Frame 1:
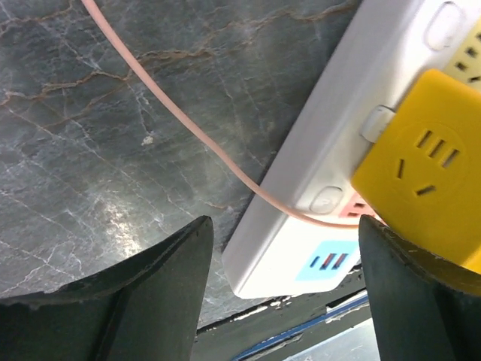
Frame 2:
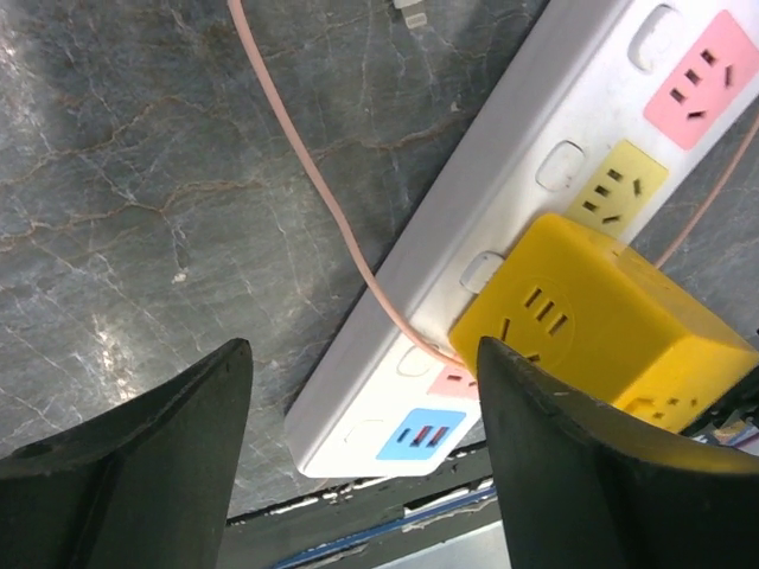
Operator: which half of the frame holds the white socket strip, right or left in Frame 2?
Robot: Right
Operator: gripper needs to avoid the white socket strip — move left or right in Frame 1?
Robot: Left
